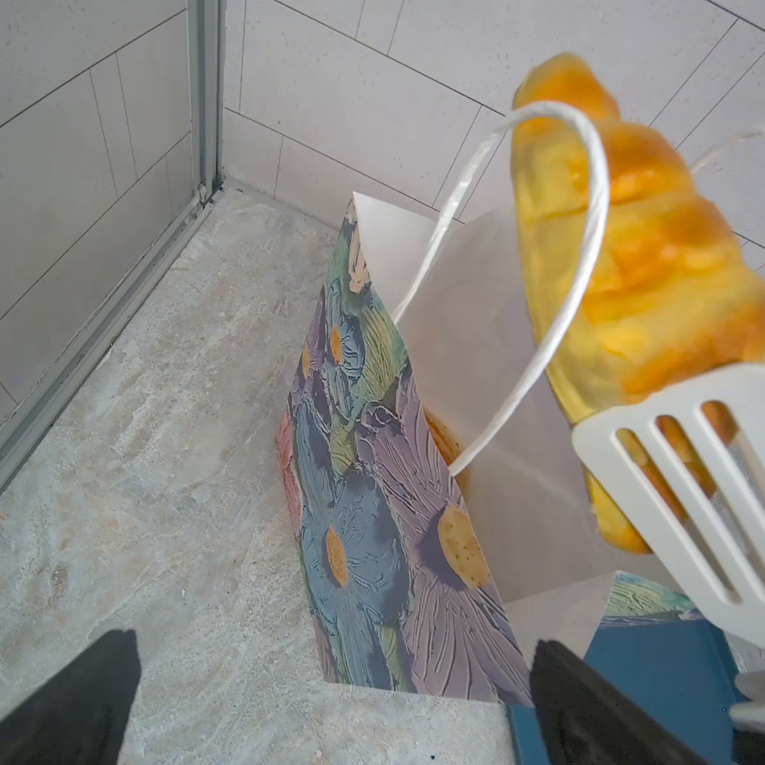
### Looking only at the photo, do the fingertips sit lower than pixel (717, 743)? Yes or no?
No.

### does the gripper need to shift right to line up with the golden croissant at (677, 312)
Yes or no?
Yes.

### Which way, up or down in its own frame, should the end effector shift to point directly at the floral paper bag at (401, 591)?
Down.

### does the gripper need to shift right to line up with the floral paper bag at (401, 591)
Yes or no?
Yes.

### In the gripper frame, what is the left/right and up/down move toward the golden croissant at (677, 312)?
Right 84 millimetres, up 60 millimetres.

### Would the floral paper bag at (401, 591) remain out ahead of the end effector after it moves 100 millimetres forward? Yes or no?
No.

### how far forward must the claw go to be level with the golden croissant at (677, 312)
40 millimetres.

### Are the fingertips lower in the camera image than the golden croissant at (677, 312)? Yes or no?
Yes.

